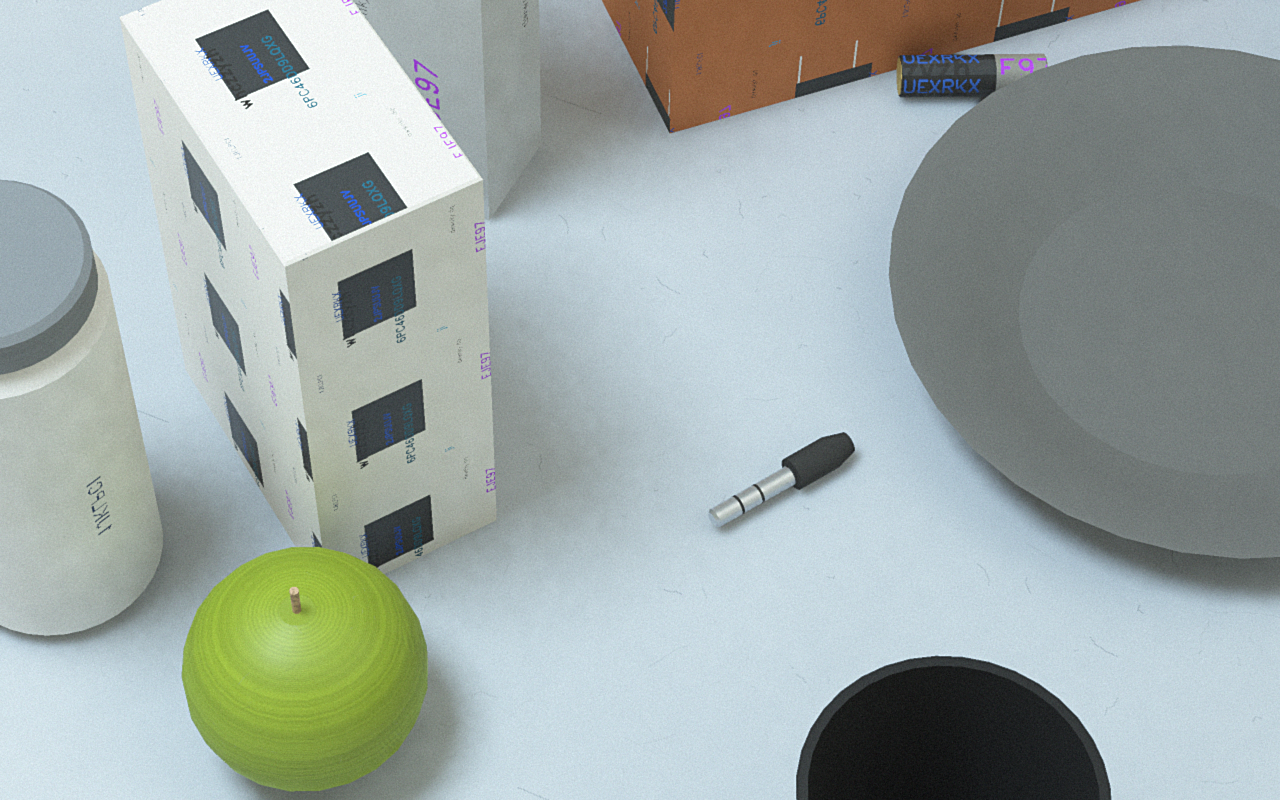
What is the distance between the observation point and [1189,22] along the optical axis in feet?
3.32

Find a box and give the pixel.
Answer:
[322,268]

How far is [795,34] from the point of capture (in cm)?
95.9

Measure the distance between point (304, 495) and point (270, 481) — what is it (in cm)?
3.9

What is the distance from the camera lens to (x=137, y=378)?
0.92 meters

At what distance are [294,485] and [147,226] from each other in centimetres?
15.0

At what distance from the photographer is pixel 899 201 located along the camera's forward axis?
962mm

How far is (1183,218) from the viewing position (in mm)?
955

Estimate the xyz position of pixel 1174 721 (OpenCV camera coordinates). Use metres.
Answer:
(0.157, 0.095, 0.850)

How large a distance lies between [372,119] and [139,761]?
0.21 metres

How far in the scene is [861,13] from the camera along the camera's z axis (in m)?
0.96

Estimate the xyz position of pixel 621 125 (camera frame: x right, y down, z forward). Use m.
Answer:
(-0.006, -0.093, 0.979)

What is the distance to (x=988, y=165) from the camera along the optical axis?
3.115 ft

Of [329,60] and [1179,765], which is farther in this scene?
[1179,765]

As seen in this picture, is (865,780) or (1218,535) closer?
(865,780)

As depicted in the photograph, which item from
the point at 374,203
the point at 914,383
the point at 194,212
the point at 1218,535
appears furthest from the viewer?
the point at 914,383

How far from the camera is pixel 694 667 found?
85.7 cm

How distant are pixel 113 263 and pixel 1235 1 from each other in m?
0.40
